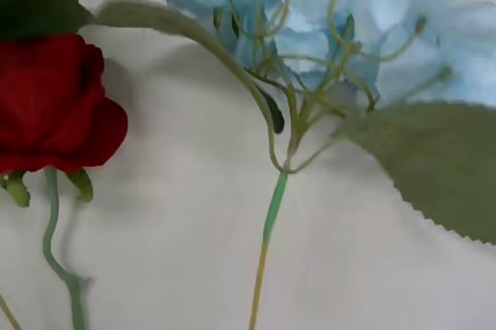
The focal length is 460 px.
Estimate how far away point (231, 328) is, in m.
0.263
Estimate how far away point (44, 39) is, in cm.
22.4
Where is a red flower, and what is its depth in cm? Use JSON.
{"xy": [53, 101], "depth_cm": 21.7}
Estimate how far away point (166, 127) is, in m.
0.264
